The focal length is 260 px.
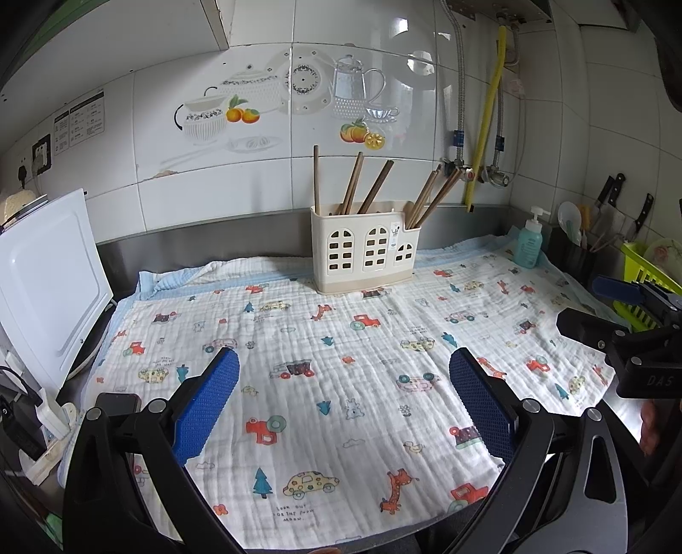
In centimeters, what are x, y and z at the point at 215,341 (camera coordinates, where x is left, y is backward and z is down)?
(18.5, -33.7, 9.4)

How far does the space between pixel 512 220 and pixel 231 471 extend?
87.1 cm

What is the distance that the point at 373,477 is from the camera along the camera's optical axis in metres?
0.188

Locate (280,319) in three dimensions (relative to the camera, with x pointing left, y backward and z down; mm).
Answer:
(97, -390, 67)

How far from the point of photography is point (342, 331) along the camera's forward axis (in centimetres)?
37.4

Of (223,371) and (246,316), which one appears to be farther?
(246,316)

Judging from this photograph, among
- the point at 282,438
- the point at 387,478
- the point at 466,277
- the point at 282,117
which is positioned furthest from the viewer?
the point at 466,277

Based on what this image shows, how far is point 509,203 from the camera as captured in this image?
69.0 centimetres

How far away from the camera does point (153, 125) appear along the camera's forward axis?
34.5 centimetres

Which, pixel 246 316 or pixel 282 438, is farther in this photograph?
pixel 246 316

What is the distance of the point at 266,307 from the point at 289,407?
0.195 metres

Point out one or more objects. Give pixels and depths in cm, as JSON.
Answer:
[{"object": "printed cloth", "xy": [341, 362], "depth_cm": 32.0}]

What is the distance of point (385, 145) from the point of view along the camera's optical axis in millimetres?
513

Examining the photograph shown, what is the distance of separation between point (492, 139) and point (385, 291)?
1.660 ft

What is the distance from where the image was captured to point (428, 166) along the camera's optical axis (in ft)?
1.855

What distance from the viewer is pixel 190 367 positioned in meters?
0.290

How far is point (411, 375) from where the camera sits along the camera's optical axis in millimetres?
299

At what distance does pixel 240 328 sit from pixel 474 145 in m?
0.681
